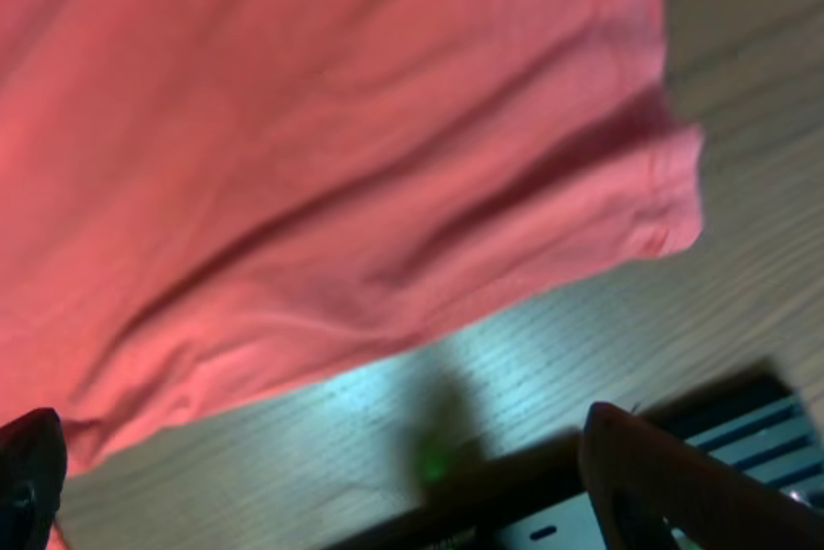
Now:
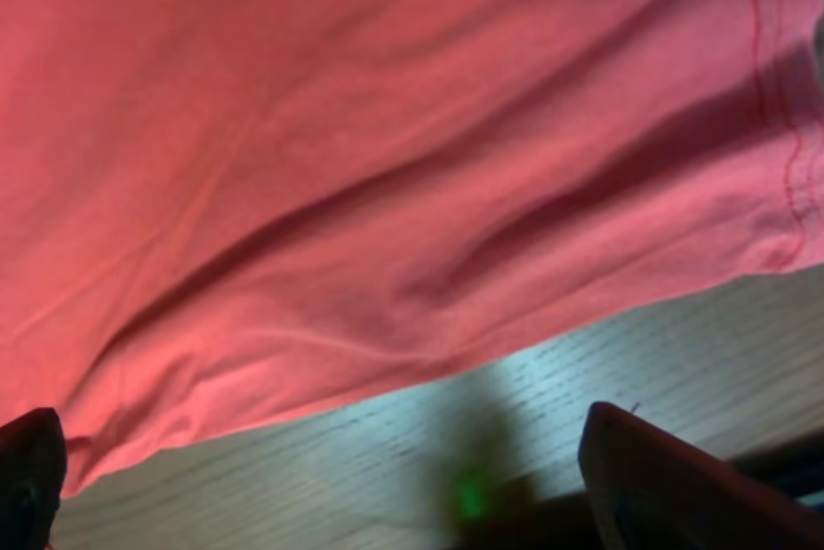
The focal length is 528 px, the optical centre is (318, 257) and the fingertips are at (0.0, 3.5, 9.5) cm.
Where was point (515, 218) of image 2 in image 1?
[453, 217]
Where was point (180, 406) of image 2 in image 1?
[182, 386]
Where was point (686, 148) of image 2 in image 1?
[577, 160]
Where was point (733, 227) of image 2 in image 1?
[617, 221]
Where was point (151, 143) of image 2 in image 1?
[162, 163]
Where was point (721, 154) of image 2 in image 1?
[601, 164]
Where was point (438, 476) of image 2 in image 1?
[404, 442]
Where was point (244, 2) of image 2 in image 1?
[240, 49]
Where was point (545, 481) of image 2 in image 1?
[493, 441]
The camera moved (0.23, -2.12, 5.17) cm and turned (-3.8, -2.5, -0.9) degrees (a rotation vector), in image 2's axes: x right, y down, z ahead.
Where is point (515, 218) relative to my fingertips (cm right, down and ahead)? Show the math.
Match in image 1: (453, 217)
Lens distortion: small
Without the rotation = (453, 217) rotated by (3.8, 2.5, 0.9) degrees = (480, 183)
Shift in x = 480 - 515 = -35 px
Pixels from centre = 480 - 318 = 162 px
Depth = (focal length * move right - pixels from centre * move ahead) / shift = (528 * 0.23 - 162 * 5.17) / (-35) = (121.44 - 837.54) / (-35) = -716.1 / (-35) = 20.5 cm
Right of the camera = (x - centre x) * depth / focal length = (515 - 318) * 20.5 / 528 = 7.6 cm
Down from the camera = (y - centre y) * depth / focal length = (218 - 257) * 20.5 / 528 = -1.5 cm
Offset = (right, down, depth) - fingertips = (7.6, -1.5, 20.5) - (0.0, 3.5, 9.5) = (7.6, -5.0, 11.0) cm
Between the fingers? no
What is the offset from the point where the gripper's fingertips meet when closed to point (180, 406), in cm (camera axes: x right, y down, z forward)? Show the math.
Match in image 1: (182, 386)
Lens distortion: small
Without the rotation = (182, 386) rotated by (3.8, 2.5, 0.9) degrees = (206, 346)
Shift in y = 346 - 406 = -60 px
Pixels from centre = 346 - 257 = 89 px
Depth = (focal length * move down - pixels from centre * move ahead) / shift = (528 * (-2.12) - 89 * 5.17) / (-60) = (-1119.36 - 460.13) / (-60) = -1579.49 / (-60) = 26.3 cm
Right of the camera = (x - centre x) * depth / focal length = (180 - 318) * 26.3 / 528 = -6.9 cm
Down from the camera = (y - centre y) * depth / focal length = (406 - 257) * 26.3 / 528 = 7.4 cm
Offset = (right, down, depth) - fingertips = (-6.9, 7.4, 26.3) - (0.0, 3.5, 9.5) = (-6.9, 3.9, 16.8) cm
Between the fingers? no
